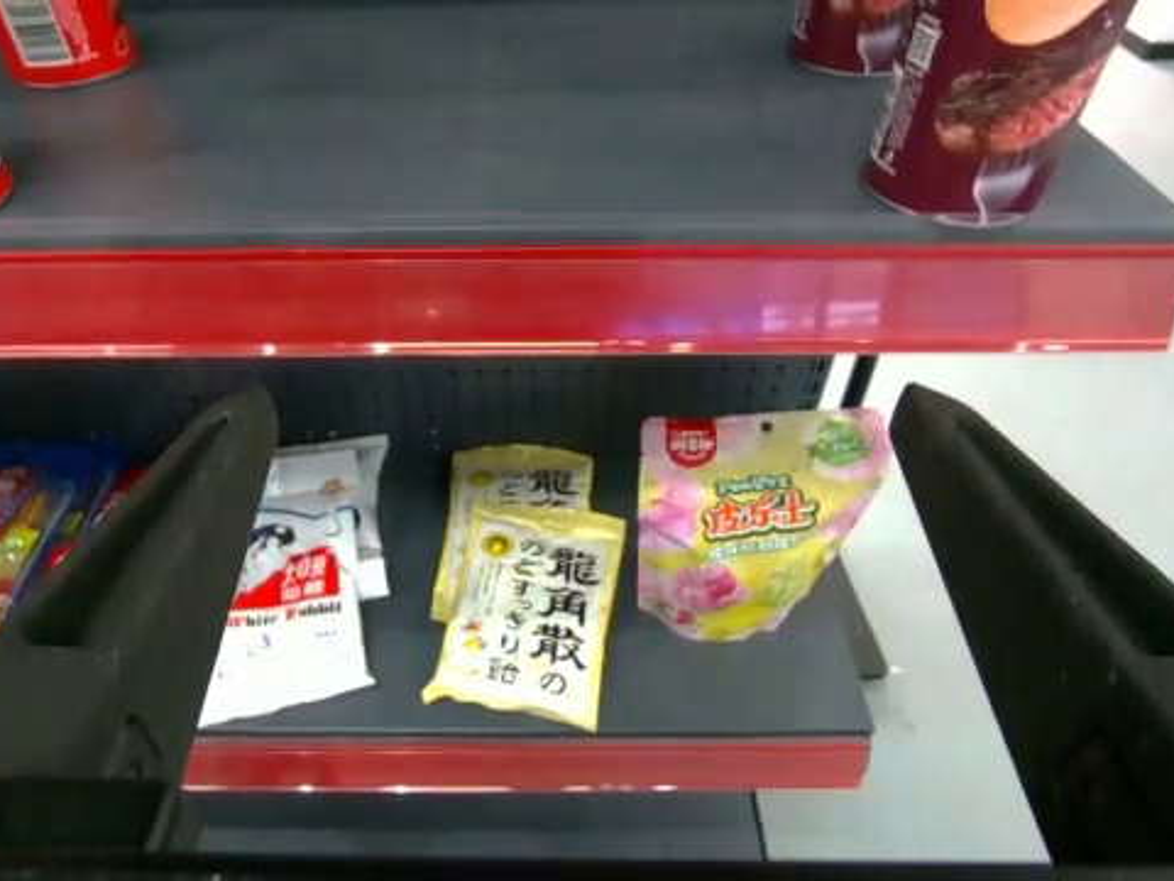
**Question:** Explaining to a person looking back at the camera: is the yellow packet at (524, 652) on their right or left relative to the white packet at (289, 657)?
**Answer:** left

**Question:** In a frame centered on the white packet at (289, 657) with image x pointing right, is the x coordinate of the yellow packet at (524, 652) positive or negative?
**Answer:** positive

